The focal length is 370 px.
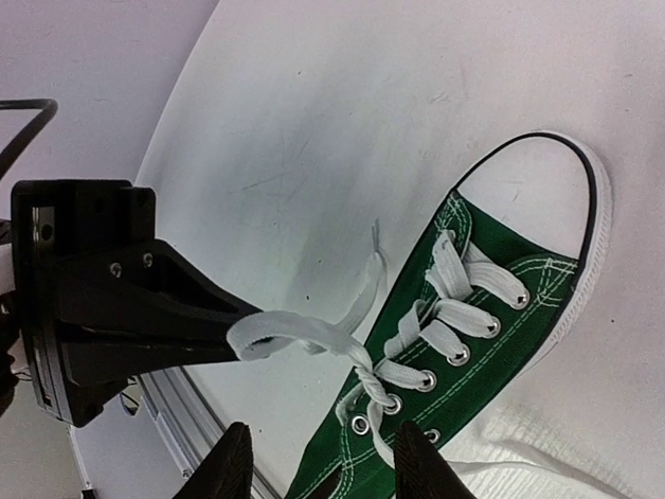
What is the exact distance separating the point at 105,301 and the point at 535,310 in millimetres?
163

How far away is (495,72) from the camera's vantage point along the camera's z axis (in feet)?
0.661

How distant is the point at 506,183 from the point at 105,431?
0.674m

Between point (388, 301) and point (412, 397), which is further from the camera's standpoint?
point (388, 301)

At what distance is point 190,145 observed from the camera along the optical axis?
1.461ft

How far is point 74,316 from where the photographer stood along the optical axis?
0.335 feet

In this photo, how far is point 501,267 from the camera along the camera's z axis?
143mm

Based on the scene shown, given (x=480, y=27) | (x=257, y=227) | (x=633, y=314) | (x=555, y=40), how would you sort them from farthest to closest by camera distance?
(x=257, y=227), (x=480, y=27), (x=555, y=40), (x=633, y=314)

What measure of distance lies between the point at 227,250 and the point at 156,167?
0.276 meters

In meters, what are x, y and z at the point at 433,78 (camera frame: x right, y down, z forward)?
(0.071, -0.119, 0.230)

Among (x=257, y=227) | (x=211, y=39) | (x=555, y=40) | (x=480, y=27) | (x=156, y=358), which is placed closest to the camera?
(x=156, y=358)

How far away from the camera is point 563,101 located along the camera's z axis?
17.1 centimetres

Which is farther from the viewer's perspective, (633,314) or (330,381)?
(330,381)

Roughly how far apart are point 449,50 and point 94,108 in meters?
0.551

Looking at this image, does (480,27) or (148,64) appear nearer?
(480,27)

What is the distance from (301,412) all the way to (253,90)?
32.5 centimetres

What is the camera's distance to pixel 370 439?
5.65 inches

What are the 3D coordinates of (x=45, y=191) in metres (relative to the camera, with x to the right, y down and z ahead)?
(-0.107, -0.022, 0.106)

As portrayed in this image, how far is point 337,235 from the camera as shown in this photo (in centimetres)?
26.1

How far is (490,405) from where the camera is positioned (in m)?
0.172

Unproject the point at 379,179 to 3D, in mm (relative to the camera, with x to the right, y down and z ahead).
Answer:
(32, -48, 246)

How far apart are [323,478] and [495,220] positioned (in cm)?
15.6

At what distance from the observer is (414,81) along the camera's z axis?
24.0 centimetres
